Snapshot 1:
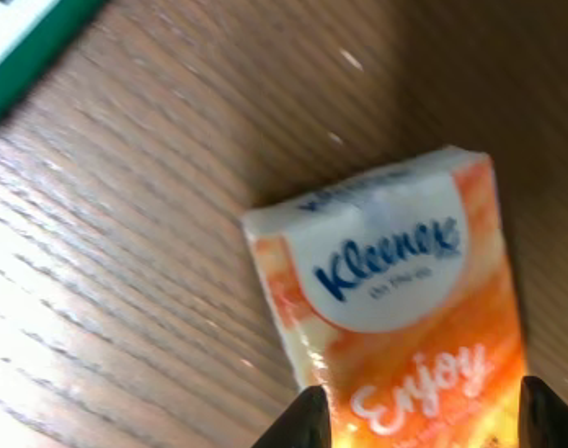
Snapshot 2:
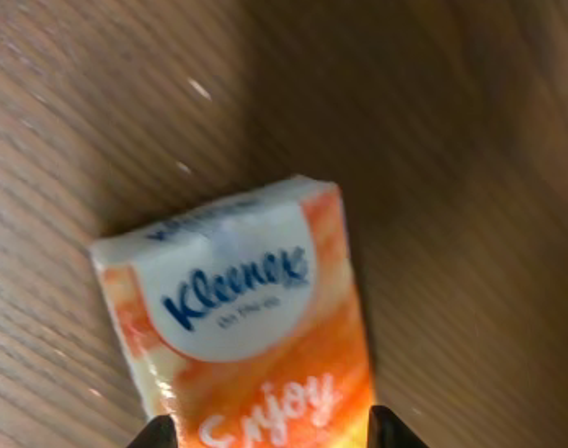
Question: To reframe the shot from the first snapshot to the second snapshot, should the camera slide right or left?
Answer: Right.

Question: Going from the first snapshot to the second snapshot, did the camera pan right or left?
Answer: Right.

